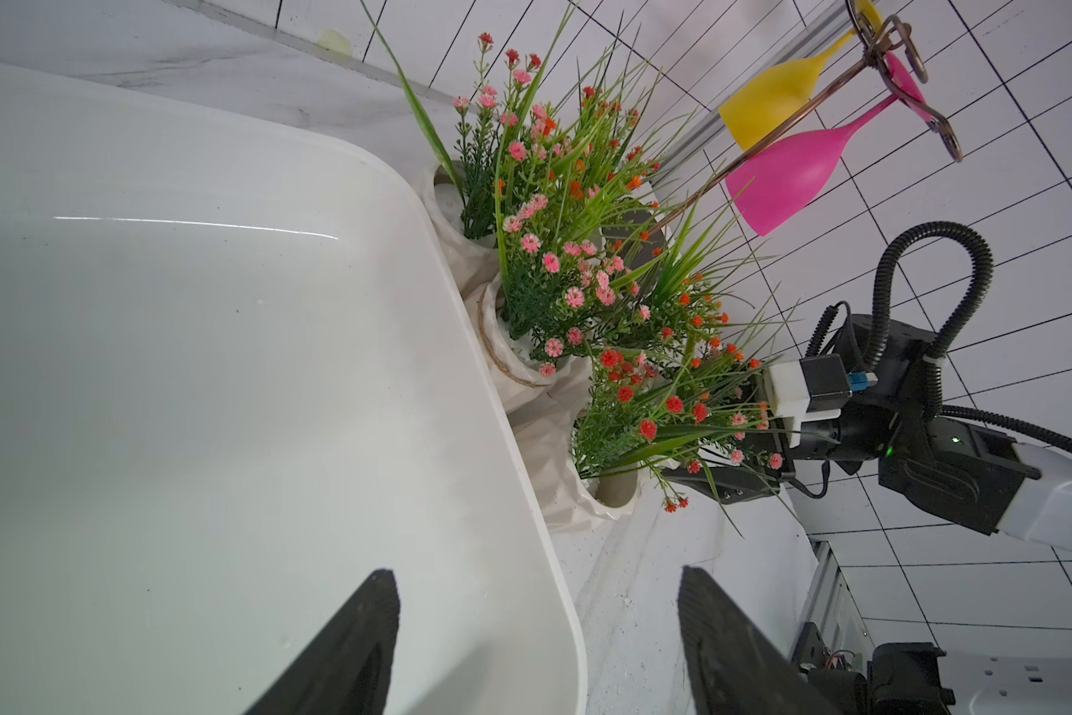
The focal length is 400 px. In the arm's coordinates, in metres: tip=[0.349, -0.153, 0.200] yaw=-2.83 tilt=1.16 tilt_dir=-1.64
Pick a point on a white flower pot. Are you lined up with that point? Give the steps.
White flower pot: pixel (517, 378)
Going straight down, the gripper lands at: (316, 605)
Error right in the image ≈ 0.076 m
Error up in the image ≈ 0.123 m
Image right, in the arm's axes = (cos(yaw), sin(yaw)) = (cos(-2.83), sin(-2.83)) = (-0.952, -0.307)
Image up, in the arm's axes = (-sin(yaw), cos(yaw)) = (0.307, -0.952)
Move = error right × image right + error up × image up = 0.076 × (-0.952, -0.307) + 0.123 × (0.307, -0.952) = (-0.035, -0.140) m
Target = tip + move = (0.349, -0.153) + (-0.035, -0.140) = (0.314, -0.293) m
Length of the move = √((-0.035)² + (-0.140)²) = 0.144 m
Lined up (within 0.02 m)? 0.144 ≥ 0.02, so no
